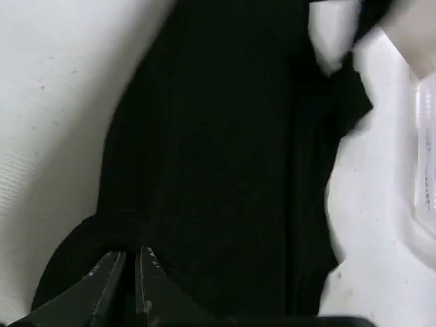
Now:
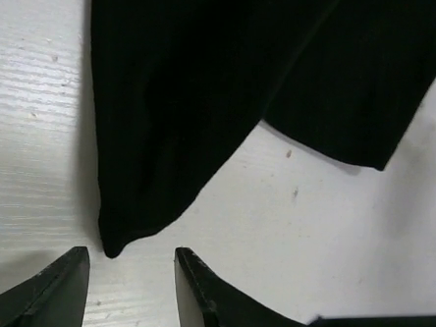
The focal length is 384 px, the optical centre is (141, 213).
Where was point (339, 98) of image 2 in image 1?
[265, 261]
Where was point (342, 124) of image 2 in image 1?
[267, 279]
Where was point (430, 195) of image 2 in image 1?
out of view
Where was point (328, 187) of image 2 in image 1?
hidden
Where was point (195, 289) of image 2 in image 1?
on the gripper
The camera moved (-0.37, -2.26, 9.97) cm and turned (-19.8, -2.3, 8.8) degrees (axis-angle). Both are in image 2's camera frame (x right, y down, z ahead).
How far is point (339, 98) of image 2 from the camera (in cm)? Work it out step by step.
In image 1: (265, 261)
Lens distortion: small
Corrected for the turn = (265, 261) rotated by (19.8, 2.3, -8.8) degrees = (281, 105)
Shift in x = 281 − 339 = -58 px
Pixels from centre = 281 − 141 = 140 px
Depth = (focal length × move right − pixels from centre × move ahead) ÷ shift = (384 × (-0.37) − 140 × 9.97) ÷ (-58) = (-142.08 − 1395.8) ÷ (-58) = -1537.88 ÷ (-58) = 26.5 cm
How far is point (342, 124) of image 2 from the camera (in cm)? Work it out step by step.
In image 1: (267, 279)
Lens distortion: small
Corrected for the turn = (267, 279) rotated by (19.8, 2.3, -8.8) degrees = (284, 123)
Shift in x = 284 − 342 = -58 px
Pixels from centre = 284 − 141 = 143 px
Depth = (focal length × move right − pixels from centre × move ahead) ÷ shift = (384 × (-0.37) − 143 × 9.97) ÷ (-58) = (-142.08 − 1425.71) ÷ (-58) = -1567.79 ÷ (-58) = 27.0 cm
